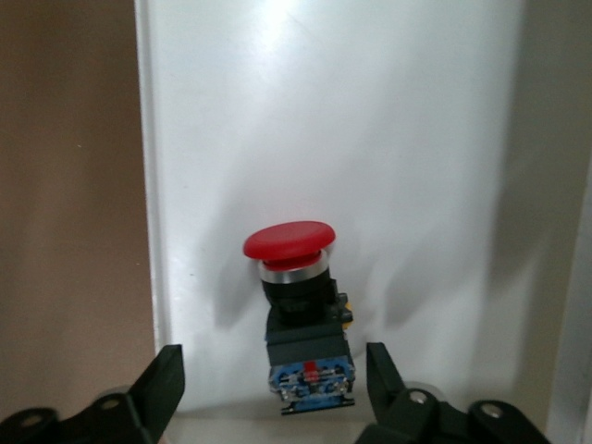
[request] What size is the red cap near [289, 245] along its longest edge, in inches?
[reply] close to 2 inches
